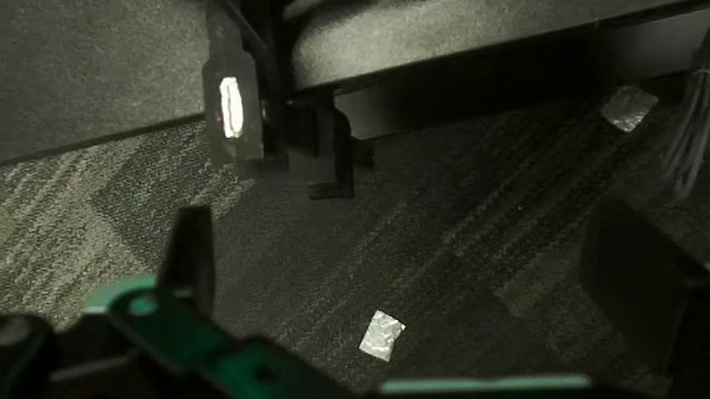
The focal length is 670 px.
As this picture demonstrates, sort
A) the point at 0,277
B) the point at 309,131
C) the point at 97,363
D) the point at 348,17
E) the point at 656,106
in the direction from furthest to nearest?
1. the point at 0,277
2. the point at 656,106
3. the point at 309,131
4. the point at 348,17
5. the point at 97,363

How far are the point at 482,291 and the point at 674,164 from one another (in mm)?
297

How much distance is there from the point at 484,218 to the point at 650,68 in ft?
0.92

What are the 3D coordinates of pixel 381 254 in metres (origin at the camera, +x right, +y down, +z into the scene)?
(0.037, 0.080, 0.984)

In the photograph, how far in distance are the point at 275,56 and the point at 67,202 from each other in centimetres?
98.5

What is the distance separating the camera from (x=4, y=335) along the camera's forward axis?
0.329 ft

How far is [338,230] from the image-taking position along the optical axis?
997mm

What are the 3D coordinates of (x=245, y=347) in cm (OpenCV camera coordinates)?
(-1.6, 2.1, 9.5)

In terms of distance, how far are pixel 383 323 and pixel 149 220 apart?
0.41m

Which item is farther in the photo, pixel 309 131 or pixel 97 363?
pixel 309 131

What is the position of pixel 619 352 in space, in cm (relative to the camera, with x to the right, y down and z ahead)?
(34.9, 20.3, 91.8)

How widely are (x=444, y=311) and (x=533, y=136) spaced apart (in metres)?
0.27

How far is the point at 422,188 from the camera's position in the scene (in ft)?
3.17

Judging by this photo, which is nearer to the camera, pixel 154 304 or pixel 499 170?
pixel 154 304

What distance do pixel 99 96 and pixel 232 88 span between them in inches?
3.11

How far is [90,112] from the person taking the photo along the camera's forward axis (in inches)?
10.57

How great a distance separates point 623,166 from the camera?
2.988ft

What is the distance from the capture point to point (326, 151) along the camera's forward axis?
27.8cm

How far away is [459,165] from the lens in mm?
956

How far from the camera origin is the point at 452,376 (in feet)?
3.17

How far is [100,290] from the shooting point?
1.09 metres

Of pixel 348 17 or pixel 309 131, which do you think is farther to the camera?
pixel 309 131

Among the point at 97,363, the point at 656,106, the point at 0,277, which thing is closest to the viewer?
the point at 97,363
